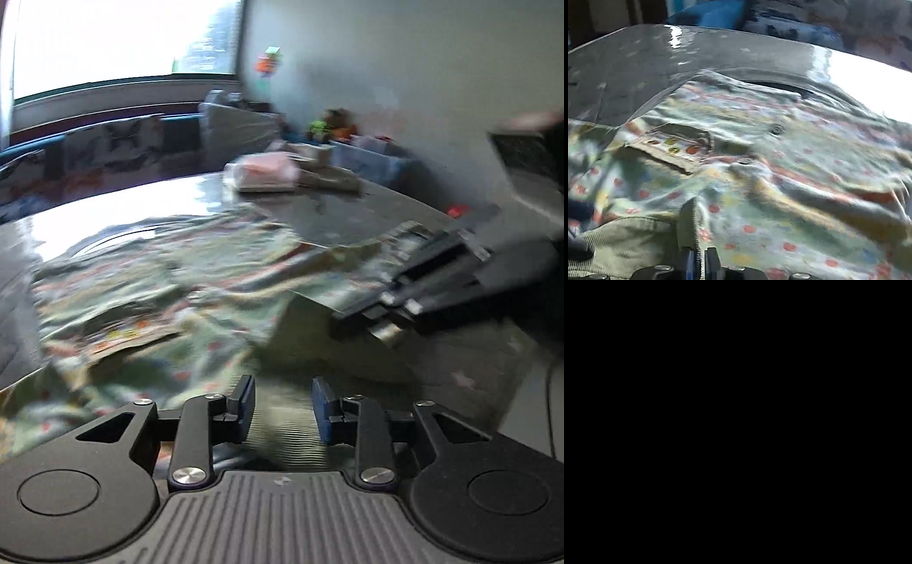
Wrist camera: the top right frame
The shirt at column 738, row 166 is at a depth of 0.28 m.
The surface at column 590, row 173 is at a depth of 0.26 m.
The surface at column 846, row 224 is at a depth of 0.23 m.
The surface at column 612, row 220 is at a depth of 0.21 m.
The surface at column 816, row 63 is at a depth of 0.53 m.
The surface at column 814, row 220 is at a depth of 0.23 m.
